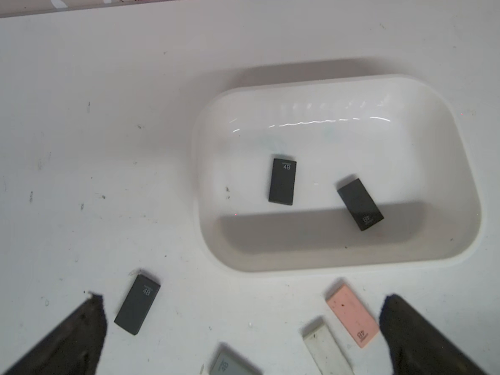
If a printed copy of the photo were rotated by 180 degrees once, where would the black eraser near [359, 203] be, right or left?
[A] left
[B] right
[A]
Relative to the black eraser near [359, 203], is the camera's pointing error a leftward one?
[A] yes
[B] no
[A]
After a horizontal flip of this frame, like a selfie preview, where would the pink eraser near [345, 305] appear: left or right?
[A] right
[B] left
[B]
